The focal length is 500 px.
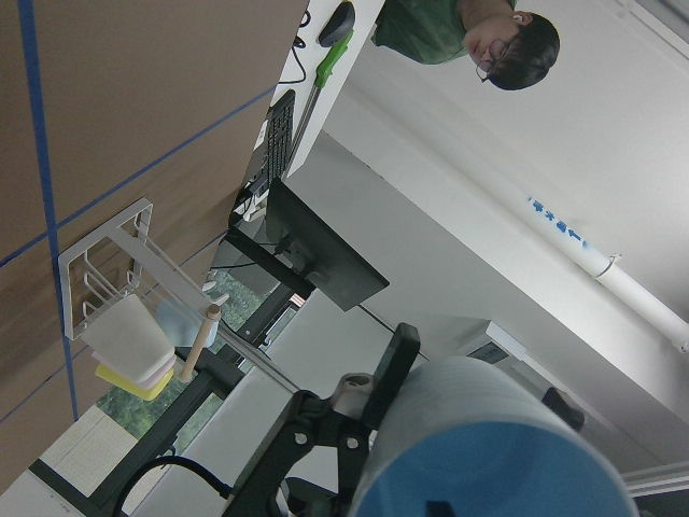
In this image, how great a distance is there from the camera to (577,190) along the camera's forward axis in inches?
104.99

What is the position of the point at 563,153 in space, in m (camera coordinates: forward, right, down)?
(2.584, 1.128, -0.557)

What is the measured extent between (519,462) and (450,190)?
2.390 m

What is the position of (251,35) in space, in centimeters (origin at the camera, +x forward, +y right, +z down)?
(58.3, -10.9, -26.4)

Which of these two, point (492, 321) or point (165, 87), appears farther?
point (492, 321)

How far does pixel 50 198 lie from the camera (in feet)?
1.535

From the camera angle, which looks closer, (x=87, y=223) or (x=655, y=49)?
(x=87, y=223)

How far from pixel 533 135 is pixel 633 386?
4.406 ft

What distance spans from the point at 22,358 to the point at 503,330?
2.348 metres

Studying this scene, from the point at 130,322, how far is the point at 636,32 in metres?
2.362

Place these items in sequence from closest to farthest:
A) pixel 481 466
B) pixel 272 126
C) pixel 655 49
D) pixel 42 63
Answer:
1. pixel 481 466
2. pixel 42 63
3. pixel 272 126
4. pixel 655 49

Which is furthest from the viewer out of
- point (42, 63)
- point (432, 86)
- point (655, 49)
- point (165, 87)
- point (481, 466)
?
point (432, 86)

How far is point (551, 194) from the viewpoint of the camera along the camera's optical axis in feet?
9.036

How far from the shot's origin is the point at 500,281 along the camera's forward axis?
243.1 cm

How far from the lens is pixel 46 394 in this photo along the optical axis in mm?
833

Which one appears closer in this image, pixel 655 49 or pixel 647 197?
pixel 655 49

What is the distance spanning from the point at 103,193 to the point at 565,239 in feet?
7.765

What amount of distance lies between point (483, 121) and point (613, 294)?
44.53 inches

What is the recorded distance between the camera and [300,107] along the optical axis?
4.343 ft

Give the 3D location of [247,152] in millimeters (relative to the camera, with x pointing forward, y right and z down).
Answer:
(854, -167, -186)

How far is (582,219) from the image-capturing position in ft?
9.025

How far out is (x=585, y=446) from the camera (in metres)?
0.198

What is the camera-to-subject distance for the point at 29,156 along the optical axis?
40.4 centimetres
